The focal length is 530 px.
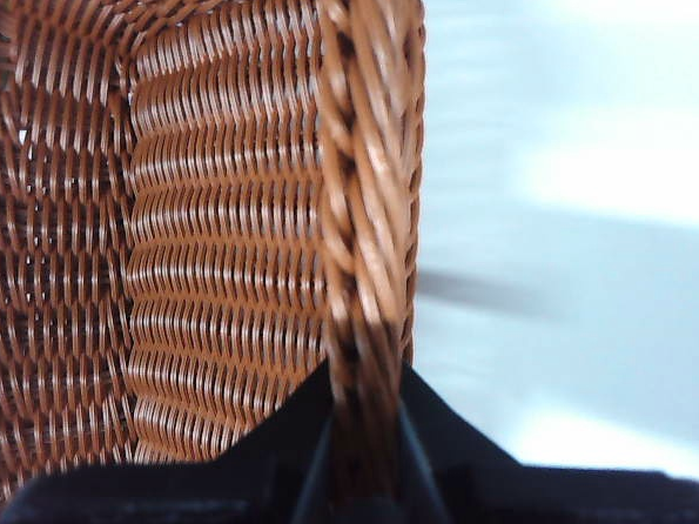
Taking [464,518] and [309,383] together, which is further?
[309,383]

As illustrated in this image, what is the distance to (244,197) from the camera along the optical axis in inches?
7.88

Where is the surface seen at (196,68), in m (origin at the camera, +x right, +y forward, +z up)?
(-0.061, 0.213, 0.077)

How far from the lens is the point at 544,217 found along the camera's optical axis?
0.633ft

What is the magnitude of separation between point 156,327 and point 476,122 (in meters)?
0.158

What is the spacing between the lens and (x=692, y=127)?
17.8cm

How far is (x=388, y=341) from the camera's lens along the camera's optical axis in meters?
0.098

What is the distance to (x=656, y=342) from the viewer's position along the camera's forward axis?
0.585 ft

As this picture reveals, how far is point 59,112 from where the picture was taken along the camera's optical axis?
0.744ft

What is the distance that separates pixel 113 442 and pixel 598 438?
0.201 meters

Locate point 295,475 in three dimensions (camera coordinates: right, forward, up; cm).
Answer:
(-0.8, 7.7, -3.1)

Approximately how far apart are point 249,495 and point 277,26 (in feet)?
0.565

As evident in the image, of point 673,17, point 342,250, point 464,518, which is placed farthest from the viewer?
point 673,17

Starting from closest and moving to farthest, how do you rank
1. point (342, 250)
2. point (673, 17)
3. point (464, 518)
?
point (464, 518) < point (342, 250) < point (673, 17)

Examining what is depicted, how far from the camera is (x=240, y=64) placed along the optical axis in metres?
0.201

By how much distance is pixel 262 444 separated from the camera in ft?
0.281

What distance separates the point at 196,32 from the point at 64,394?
0.161 meters

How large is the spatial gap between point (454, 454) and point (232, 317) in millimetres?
136

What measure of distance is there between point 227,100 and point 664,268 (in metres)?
0.169

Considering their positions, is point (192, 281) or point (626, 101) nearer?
point (626, 101)

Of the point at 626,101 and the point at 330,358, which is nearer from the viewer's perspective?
the point at 330,358

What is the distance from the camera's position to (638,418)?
181mm

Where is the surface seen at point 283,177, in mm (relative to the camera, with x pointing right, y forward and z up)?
(-23, 189, 30)
